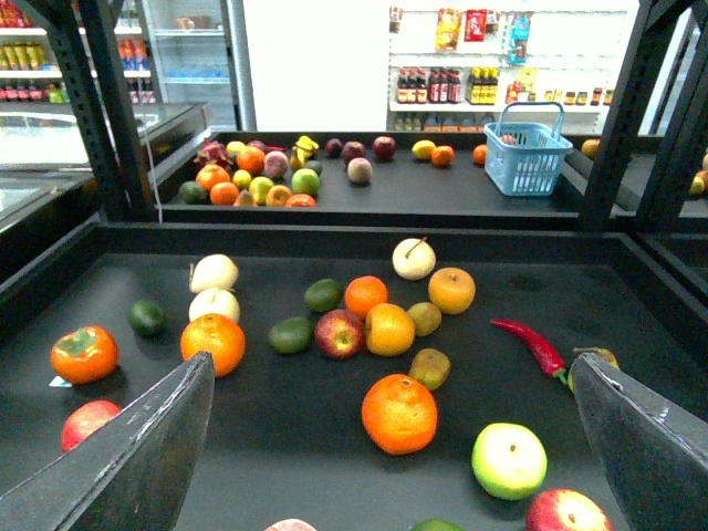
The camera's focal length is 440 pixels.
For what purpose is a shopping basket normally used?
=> It is normally used for carrying items while shopping.
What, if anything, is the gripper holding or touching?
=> The gripper does not appear to be holding anything.
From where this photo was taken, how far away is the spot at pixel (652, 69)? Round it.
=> 82 centimetres
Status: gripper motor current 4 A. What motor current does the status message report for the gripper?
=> The reported gripper motor current is 4 A.
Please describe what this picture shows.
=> The picture shows assorted fruits and a red chili pepper spread across a dark display surface in a shop-like setting, with a light blue basket and stocked shelves in the background and two gripper fingers in the foreground.
